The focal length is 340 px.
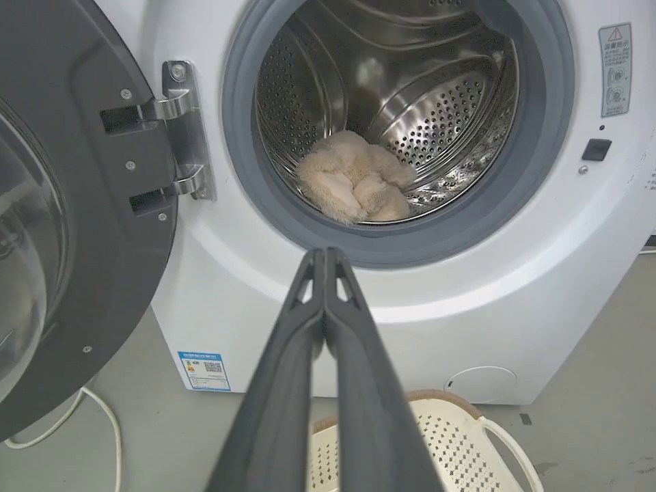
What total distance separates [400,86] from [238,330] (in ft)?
1.801

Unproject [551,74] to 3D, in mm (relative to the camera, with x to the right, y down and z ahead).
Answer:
(200, -154, 285)

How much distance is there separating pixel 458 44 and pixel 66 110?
638mm

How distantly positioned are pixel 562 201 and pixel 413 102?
410 millimetres

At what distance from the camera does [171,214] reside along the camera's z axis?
1.084ft

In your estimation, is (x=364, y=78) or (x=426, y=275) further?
(x=364, y=78)

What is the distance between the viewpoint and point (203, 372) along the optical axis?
562 mm

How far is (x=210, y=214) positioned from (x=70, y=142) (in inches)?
6.47

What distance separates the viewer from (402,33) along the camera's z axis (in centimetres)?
59.6

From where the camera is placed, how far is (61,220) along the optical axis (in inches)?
10.62

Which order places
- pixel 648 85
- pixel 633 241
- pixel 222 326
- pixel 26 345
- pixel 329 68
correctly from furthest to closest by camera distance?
pixel 329 68 → pixel 222 326 → pixel 633 241 → pixel 648 85 → pixel 26 345

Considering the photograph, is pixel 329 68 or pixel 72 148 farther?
pixel 329 68

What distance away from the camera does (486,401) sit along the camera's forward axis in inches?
22.82

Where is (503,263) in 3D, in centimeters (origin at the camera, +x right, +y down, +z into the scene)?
(21.9, 2.2, 41.6)

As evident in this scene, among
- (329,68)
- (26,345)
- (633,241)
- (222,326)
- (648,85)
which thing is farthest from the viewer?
(329,68)

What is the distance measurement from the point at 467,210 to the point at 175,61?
0.359 m

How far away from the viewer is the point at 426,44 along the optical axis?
60.8 centimetres

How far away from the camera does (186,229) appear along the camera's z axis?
0.389 m

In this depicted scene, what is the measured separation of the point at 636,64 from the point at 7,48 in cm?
48.9

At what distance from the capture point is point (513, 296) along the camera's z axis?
422 mm

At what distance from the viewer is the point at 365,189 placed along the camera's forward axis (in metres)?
0.485

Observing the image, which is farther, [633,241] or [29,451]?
[29,451]

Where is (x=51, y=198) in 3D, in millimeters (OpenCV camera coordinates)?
(-216, -37, 258)
